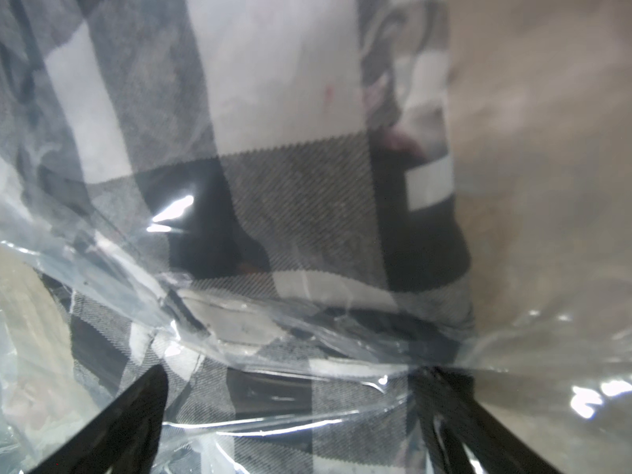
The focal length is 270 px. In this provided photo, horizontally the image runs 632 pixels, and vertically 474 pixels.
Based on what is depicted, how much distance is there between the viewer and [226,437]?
0.124 metres

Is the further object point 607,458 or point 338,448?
point 338,448

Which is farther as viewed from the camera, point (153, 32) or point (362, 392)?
point (362, 392)

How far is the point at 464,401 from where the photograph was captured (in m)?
0.080

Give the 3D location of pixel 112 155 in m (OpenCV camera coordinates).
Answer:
(-0.066, -0.025, 0.080)

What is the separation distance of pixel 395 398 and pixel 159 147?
4.57 inches

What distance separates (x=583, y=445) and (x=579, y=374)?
0.93 inches

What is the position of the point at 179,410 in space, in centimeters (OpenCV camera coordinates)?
(-6.9, 8.2, 12.9)

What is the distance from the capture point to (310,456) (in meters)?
0.116

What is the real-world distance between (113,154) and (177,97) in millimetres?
31

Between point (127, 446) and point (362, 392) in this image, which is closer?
point (127, 446)

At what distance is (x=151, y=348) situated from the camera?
13.7cm

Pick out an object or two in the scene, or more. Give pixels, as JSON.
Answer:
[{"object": "grey-and-black checked shirt", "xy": [286, 197]}]

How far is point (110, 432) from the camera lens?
2.45 inches

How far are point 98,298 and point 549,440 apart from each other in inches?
7.73

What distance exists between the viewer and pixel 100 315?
14.6 cm

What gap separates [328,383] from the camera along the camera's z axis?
11.2 centimetres

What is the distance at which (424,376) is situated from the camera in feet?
0.312
